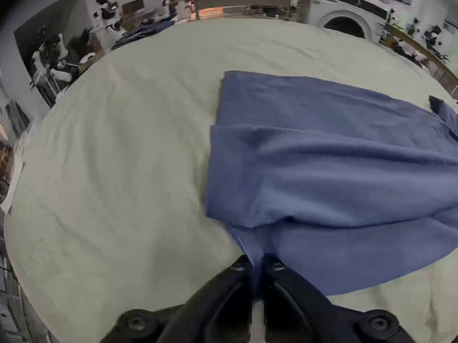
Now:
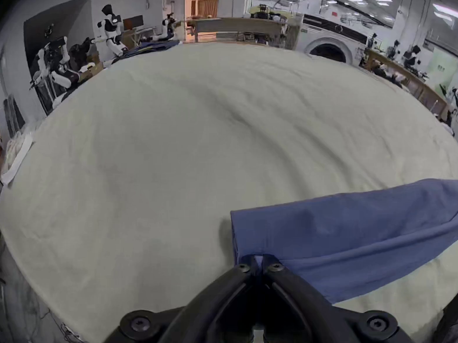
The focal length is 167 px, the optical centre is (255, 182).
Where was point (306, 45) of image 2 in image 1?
[319, 18]
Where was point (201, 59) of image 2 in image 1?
[188, 42]
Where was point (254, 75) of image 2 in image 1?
[247, 59]
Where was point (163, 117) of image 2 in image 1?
[122, 143]
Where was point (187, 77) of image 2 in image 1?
[163, 71]
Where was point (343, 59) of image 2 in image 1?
[362, 35]
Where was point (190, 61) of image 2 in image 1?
[175, 47]
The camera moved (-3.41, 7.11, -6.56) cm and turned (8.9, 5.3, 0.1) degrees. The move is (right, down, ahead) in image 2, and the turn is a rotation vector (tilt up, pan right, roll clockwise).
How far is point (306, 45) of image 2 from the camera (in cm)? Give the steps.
Match in image 1: (319, 18)
Lens distortion: too large to triangulate
Depth by eye ≈ 97.5 cm
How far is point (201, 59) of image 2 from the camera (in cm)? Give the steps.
Match in image 1: (188, 42)
Lens distortion: too large to triangulate
Depth by eye ≈ 39.8 cm
